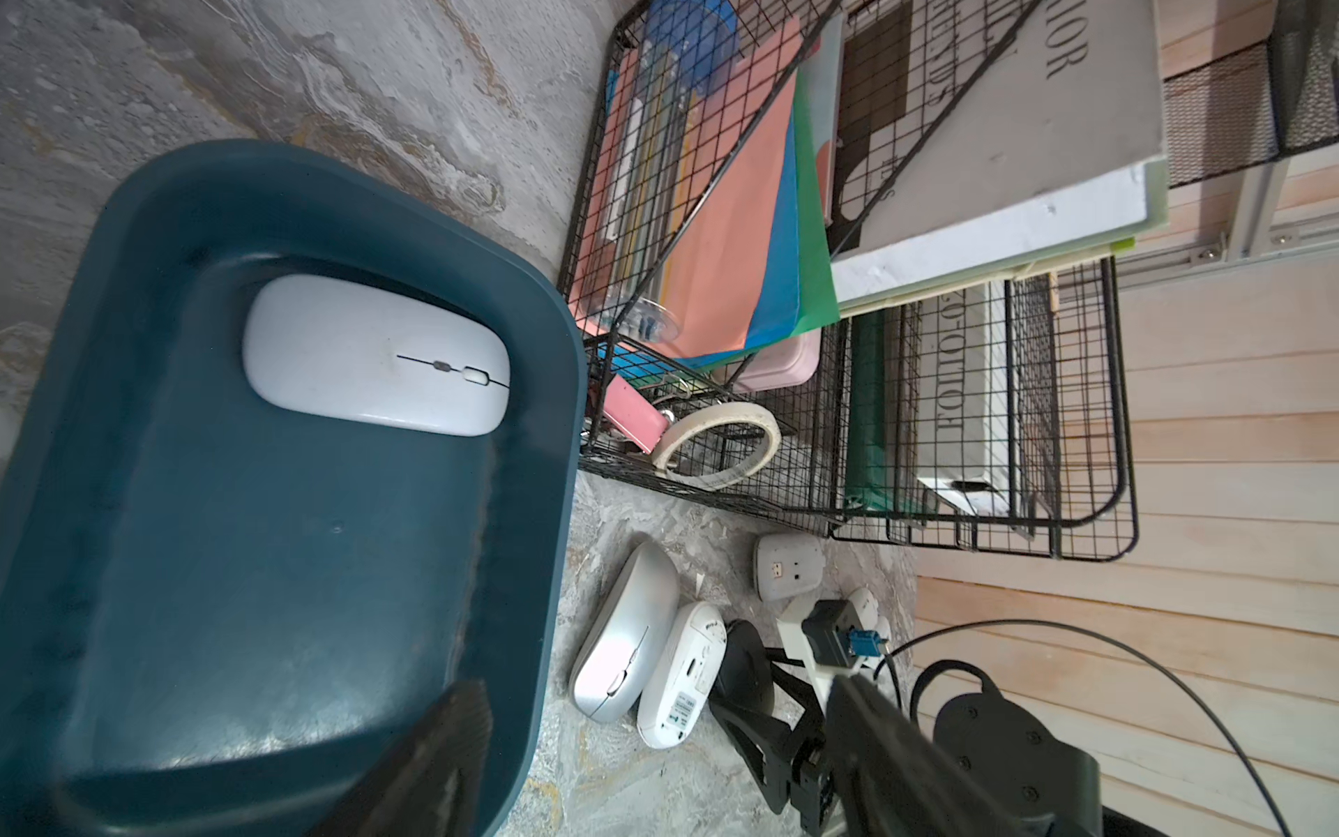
The image puts the grey mouse at x=630, y=635 at a depth of 300 millimetres.
The image puts the white mouse at x=356, y=353 at a depth of 201 millimetres.
The white mouse at x=356, y=353 is approximately 55 millimetres in width.
As the crow flies, the white mouse at x=356, y=353 to the grey mouse at x=630, y=635 is 214 millimetres.
